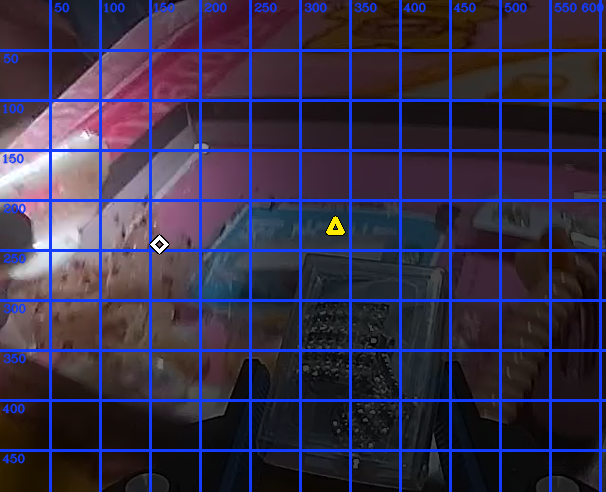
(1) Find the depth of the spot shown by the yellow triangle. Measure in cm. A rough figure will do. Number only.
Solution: 31
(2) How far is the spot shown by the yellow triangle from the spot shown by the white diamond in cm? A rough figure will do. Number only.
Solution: 9
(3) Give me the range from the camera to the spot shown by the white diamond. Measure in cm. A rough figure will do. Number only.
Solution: 28
